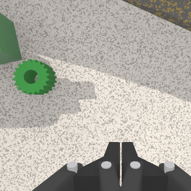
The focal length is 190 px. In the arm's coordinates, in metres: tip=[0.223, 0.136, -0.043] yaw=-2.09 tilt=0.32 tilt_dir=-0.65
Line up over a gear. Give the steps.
Gear: pixel (29, 76)
Going straight down, the gripper lands at: (117, 135)
Offset right in the picture ≈ -0.071 m
Offset up in the picture ≈ 0.049 m
Picture right, in the arm's axes = (cos(yaw), sin(yaw)) = (cos(-2.09), sin(-2.09)) = (-0.496, -0.868)
Picture up, in the arm's axes = (-sin(yaw), cos(yaw)) = (0.868, -0.496)
Move = offset right × picture right + offset up × picture up = -0.071 × (-0.496, -0.868) + 0.049 × (0.868, -0.496) = (0.078, 0.037) m
New position = tip + move = (0.223, 0.136) + (0.078, 0.037) = (0.301, 0.173) m
Length of the move = √(0.078² + 0.037²) = 0.086 m
Already lined up (within 0.02 m)? 0.086 ≥ 0.02, so no
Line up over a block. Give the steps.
Block: pixel (0, 39)
Going straight down, the gripper lands at: (117, 135)
Offset right in the picture ≈ -0.084 m
Offset up in the picture ≈ 0.073 m
Picture right, in the arm's axes = (cos(yaw), sin(yaw)) = (cos(-2.09), sin(-2.09)) = (-0.496, -0.868)
Picture up, in the arm's axes = (-sin(yaw), cos(yaw)) = (0.868, -0.496)
Move = offset right × picture right + offset up × picture up = -0.084 × (-0.496, -0.868) + 0.073 × (0.868, -0.496) = (0.105, 0.037) m
New position = tip + move = (0.223, 0.136) + (0.105, 0.037) = (0.328, 0.173) m
Length of the move = √(0.105² + 0.037²) = 0.111 m
Already lined up (within 0.02 m)? 0.111 ≥ 0.02, so no
